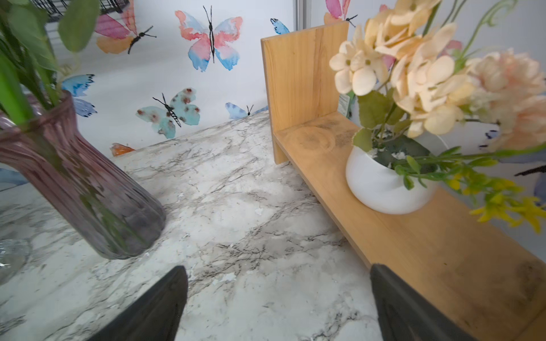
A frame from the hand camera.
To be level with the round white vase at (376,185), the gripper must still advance 116 mm.
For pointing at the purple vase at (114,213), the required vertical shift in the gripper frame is down.
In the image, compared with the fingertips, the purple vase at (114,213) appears higher.
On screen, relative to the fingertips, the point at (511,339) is lower.
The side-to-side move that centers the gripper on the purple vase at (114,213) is 217 mm left.
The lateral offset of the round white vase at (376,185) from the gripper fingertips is 108 mm right.
